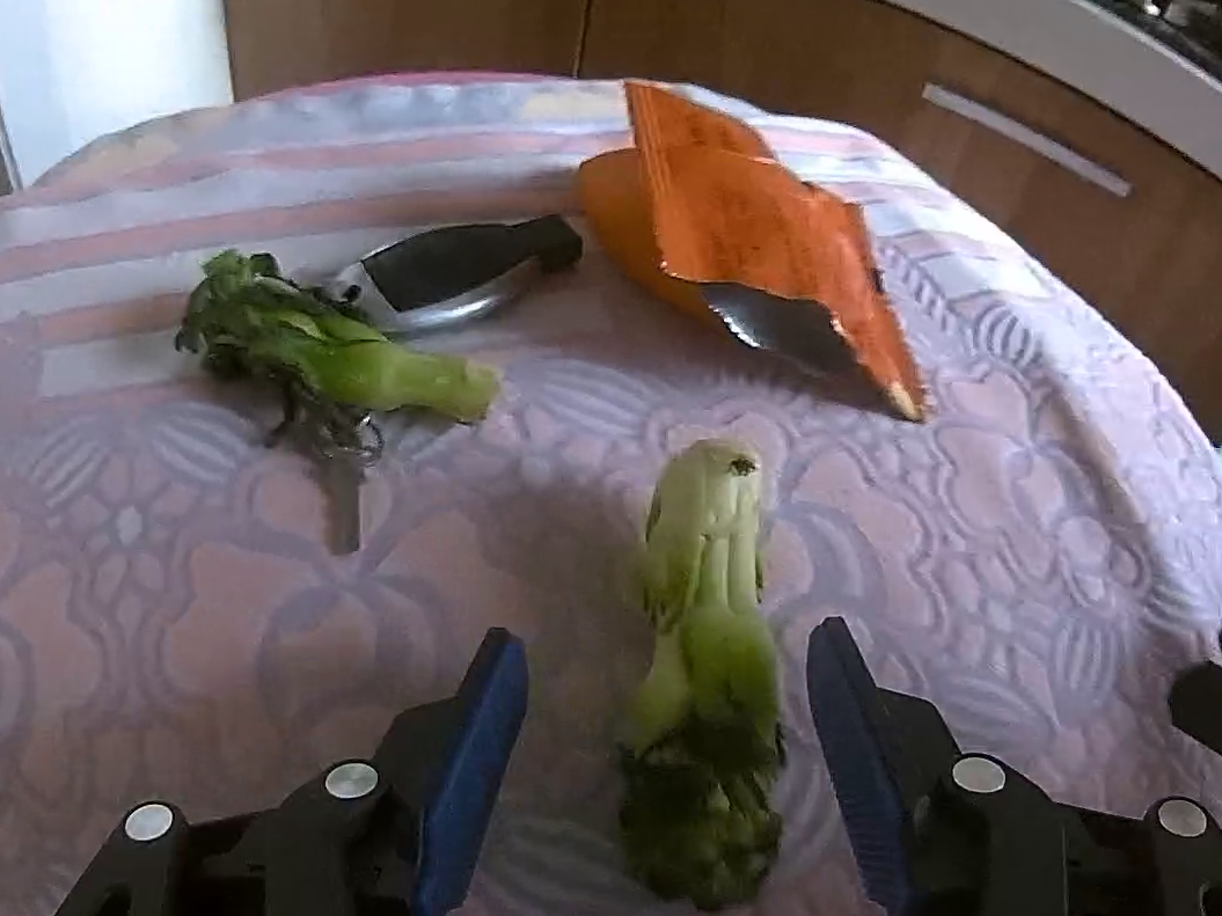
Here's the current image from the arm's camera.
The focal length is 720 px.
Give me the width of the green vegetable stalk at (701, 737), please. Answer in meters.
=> 0.023 m
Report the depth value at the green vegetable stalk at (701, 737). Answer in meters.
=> 0.115 m
